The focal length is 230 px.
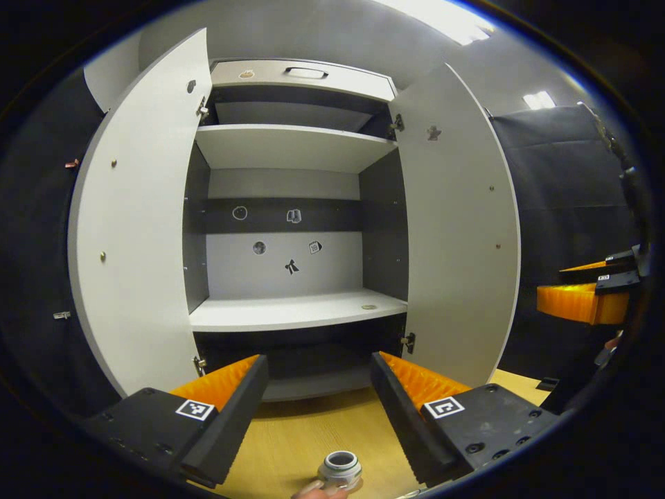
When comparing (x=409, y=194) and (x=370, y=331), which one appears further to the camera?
(x=370, y=331)

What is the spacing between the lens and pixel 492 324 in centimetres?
26.4

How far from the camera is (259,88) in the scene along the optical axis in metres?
0.40

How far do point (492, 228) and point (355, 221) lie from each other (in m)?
0.50

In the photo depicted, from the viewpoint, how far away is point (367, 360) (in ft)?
1.83

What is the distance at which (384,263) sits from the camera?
2.017 feet

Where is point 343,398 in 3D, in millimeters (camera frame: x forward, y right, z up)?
(503, 42, -487)

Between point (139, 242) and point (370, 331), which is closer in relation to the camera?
point (139, 242)

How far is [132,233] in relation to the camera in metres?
0.17

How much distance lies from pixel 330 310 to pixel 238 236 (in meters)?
0.37

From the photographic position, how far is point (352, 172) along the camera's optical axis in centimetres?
72.7

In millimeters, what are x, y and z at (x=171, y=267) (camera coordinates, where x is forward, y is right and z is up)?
(276, -247, -30)

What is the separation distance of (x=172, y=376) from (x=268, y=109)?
29.69 inches

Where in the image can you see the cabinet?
(290, 145)

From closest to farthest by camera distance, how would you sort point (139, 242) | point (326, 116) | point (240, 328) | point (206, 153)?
point (139, 242) → point (240, 328) → point (206, 153) → point (326, 116)

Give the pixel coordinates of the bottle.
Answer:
(339, 468)

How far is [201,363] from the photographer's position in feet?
1.04

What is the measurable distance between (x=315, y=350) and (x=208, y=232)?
0.53 m

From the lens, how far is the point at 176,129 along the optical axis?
0.791 ft
